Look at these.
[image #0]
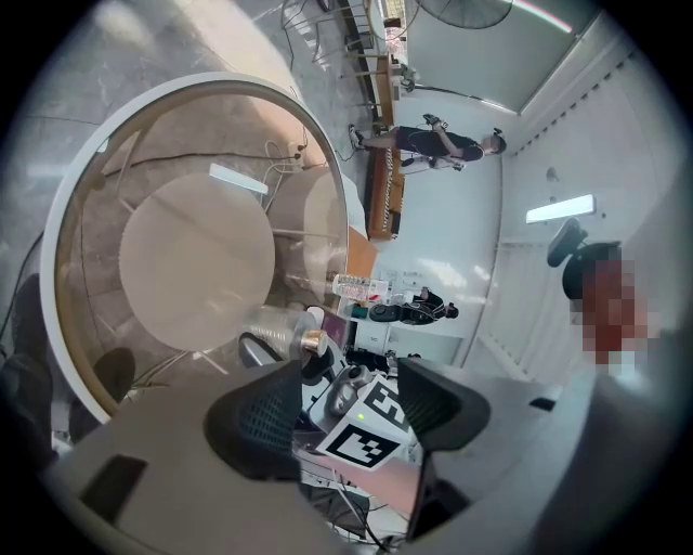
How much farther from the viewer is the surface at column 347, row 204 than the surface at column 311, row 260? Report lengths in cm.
54.1 centimeters
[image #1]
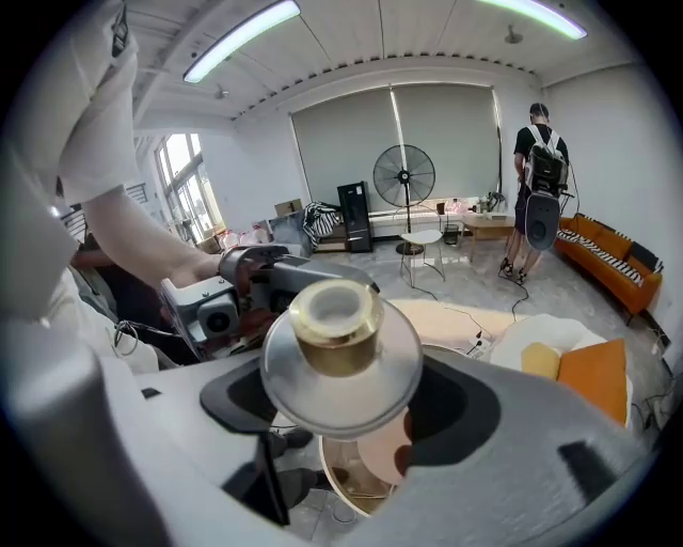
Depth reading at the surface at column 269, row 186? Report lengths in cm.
292.9 centimeters
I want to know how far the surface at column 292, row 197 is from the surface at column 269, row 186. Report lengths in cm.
59.0 centimeters
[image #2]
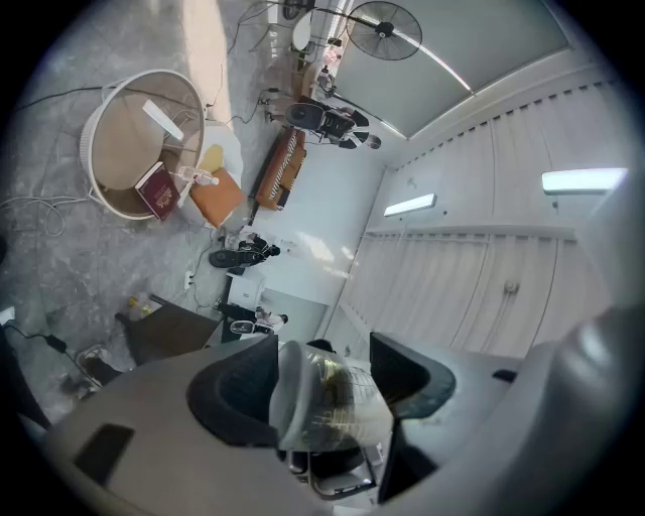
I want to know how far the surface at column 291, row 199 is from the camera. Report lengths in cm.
344.2 centimeters
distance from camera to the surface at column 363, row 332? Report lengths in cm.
260.5 centimeters
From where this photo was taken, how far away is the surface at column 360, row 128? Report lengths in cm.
154.6 centimeters
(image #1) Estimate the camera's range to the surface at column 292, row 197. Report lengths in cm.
295.5 centimeters
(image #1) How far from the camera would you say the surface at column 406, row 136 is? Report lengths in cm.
211.5 centimeters
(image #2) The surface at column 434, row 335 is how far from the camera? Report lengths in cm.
145.7 centimeters
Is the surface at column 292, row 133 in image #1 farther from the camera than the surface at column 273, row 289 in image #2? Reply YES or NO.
NO
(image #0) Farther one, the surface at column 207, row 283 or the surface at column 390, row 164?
The surface at column 390, row 164
